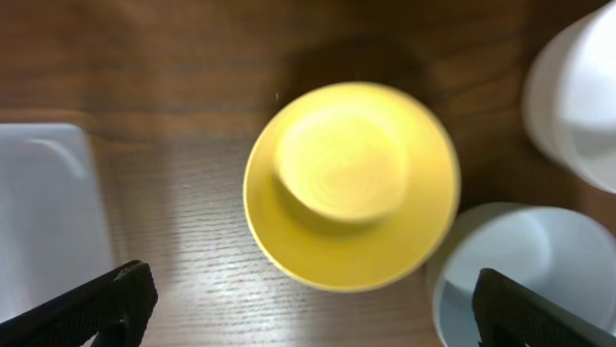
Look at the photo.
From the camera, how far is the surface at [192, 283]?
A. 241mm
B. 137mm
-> A
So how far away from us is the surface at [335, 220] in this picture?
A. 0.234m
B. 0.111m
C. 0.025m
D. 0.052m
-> A
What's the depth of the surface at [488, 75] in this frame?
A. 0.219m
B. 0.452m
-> A
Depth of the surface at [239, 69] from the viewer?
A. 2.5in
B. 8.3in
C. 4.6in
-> B
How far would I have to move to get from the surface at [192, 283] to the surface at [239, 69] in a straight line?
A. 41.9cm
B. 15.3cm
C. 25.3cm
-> B
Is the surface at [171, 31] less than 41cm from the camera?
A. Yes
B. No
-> A
